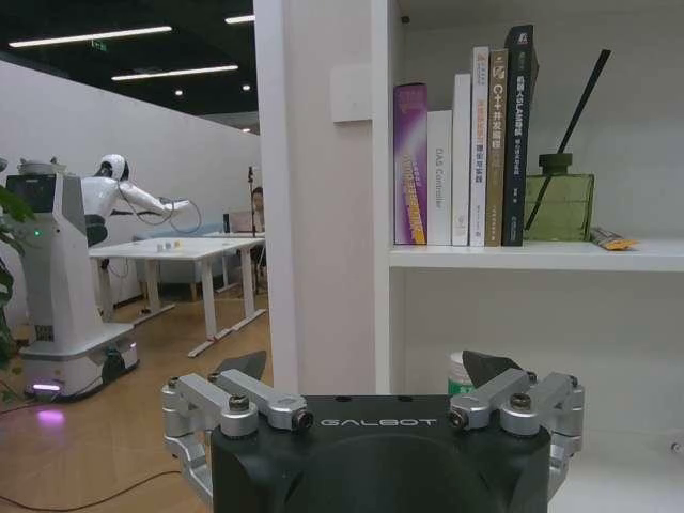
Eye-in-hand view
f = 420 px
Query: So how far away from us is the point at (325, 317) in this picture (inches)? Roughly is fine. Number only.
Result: 32
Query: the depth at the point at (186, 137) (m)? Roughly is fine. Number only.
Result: 5.14
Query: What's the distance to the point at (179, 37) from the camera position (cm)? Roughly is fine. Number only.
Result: 594
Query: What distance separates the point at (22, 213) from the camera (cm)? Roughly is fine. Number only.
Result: 194
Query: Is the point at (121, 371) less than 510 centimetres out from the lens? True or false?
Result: True
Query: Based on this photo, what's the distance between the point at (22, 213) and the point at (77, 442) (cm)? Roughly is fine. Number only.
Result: 112
